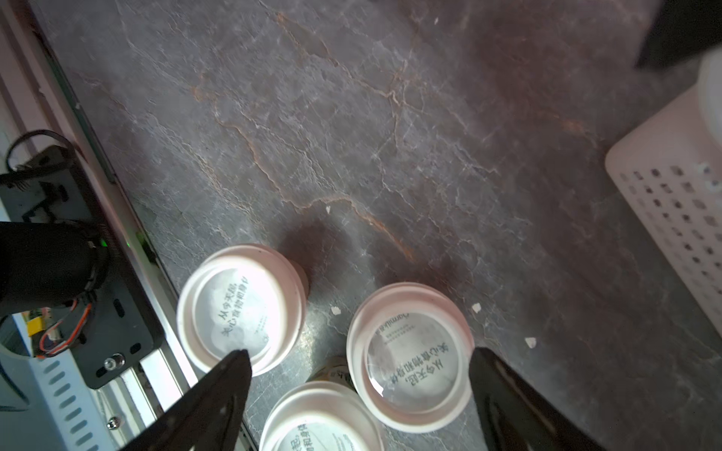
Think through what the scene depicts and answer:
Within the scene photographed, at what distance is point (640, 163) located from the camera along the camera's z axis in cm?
16.6

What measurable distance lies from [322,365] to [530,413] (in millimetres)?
167

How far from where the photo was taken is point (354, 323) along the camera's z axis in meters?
0.146

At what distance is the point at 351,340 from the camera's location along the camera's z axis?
5.59 inches

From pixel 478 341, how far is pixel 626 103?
22.0cm

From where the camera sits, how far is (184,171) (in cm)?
23.1

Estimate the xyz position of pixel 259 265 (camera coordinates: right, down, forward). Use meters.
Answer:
(-0.053, 0.023, 0.140)

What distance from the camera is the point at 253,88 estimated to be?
0.232m

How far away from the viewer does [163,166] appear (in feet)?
0.763

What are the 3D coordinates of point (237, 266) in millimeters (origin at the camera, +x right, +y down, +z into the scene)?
(-66, 24, 142)

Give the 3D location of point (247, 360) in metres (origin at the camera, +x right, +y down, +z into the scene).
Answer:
(-0.041, 0.049, 0.096)

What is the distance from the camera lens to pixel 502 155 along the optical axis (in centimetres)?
21.3

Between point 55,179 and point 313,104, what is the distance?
0.240 m

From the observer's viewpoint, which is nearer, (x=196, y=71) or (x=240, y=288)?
(x=240, y=288)

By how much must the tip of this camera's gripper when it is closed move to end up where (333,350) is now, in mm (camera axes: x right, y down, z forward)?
(-20, 51, 118)

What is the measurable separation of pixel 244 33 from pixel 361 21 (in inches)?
4.28

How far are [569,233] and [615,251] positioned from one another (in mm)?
36

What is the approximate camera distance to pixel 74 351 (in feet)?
0.707

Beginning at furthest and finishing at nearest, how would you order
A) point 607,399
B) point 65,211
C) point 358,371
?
point 65,211 > point 607,399 > point 358,371

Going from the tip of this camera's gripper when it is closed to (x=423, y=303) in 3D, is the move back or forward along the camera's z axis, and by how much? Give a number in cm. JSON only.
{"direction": "forward", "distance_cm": 3.9}

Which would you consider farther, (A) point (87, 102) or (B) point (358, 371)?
(A) point (87, 102)

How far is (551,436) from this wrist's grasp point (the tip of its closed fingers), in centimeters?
5.8

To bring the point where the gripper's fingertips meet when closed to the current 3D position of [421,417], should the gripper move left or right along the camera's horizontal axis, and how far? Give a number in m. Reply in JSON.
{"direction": "right", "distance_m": 0.034}

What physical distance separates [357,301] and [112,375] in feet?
0.696

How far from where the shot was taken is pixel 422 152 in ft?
0.715

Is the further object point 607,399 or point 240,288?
point 607,399

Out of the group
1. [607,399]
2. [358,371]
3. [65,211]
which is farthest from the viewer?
[65,211]
